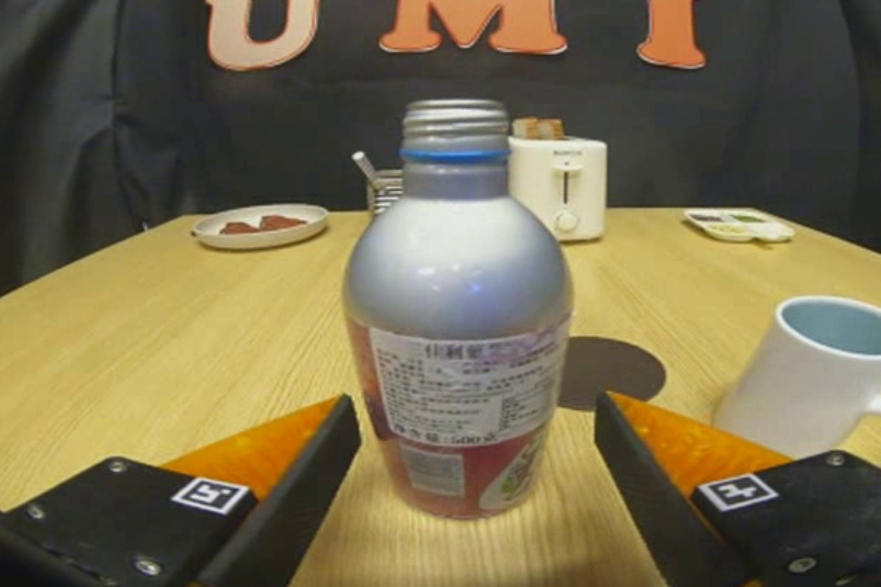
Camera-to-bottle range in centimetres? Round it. 11 cm
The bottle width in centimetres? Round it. 6 cm
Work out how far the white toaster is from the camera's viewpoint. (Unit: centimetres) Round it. 51 cm
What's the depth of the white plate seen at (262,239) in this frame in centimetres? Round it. 50 cm
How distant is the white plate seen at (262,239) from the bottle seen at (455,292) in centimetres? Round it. 46 cm
